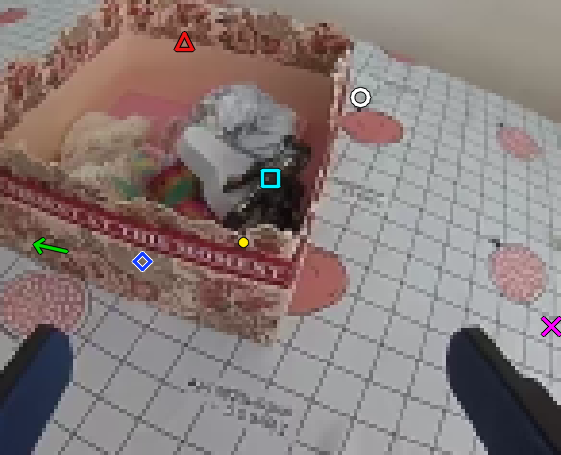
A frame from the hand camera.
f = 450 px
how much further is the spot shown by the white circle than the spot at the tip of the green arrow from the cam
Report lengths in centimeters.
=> 22.6
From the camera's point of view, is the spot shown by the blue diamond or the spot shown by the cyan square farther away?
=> spot shown by the cyan square
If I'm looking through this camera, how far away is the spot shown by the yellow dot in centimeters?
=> 21.4
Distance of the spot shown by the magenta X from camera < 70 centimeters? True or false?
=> true
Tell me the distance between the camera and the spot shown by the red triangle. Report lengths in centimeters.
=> 38.7
